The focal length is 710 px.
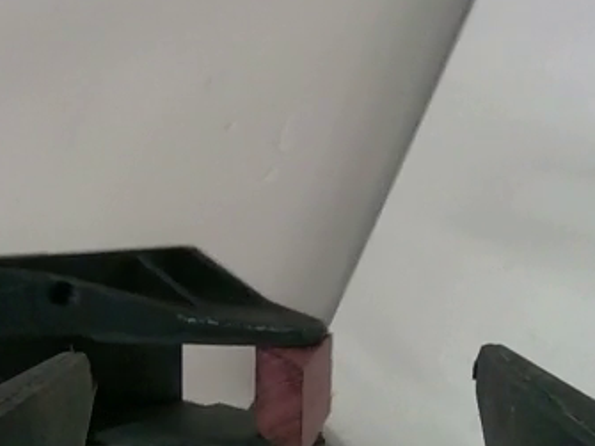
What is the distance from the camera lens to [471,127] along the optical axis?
66.5 centimetres

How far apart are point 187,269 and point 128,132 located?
461mm

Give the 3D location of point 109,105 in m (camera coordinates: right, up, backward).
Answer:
(-0.179, 0.111, -0.679)

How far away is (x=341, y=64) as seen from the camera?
0.779 metres

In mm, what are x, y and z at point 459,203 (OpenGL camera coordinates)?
(147, 17, -640)

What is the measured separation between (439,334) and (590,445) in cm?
52.2

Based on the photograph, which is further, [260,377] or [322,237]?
[322,237]

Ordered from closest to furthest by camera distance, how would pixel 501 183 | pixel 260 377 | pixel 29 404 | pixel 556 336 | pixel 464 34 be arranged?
pixel 29 404 → pixel 260 377 → pixel 556 336 → pixel 501 183 → pixel 464 34

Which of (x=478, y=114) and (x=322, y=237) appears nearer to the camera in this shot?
(x=478, y=114)

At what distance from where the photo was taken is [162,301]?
0.236 m

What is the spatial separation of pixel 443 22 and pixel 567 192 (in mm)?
362

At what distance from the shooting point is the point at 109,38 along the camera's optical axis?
0.668 m

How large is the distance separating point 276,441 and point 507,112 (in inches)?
19.38

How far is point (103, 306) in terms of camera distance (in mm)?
216

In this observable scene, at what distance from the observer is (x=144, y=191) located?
0.710m

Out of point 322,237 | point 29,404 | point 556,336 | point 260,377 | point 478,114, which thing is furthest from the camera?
point 322,237

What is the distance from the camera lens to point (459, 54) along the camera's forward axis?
28.62 inches

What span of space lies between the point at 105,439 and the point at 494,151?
1.593 ft

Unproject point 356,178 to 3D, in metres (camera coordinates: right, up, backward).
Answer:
(0.068, 0.050, -0.815)

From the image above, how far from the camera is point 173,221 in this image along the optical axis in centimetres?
72.8

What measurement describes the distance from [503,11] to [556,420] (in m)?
0.653

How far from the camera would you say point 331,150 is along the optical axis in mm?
794
